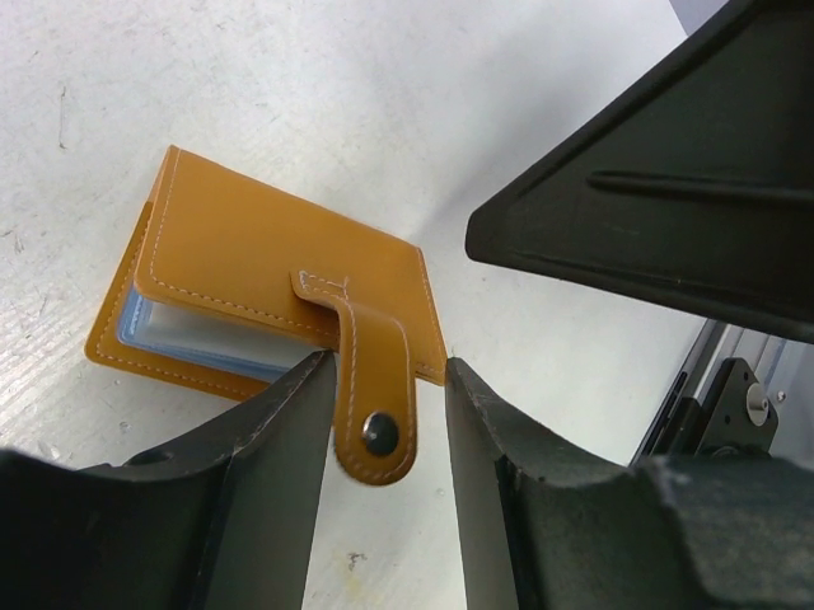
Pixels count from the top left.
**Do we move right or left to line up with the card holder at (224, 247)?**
Left

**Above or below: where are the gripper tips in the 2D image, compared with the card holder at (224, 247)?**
Below

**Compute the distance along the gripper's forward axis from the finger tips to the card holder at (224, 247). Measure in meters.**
Approximately 0.024 meters

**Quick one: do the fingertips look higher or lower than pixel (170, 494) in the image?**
Higher

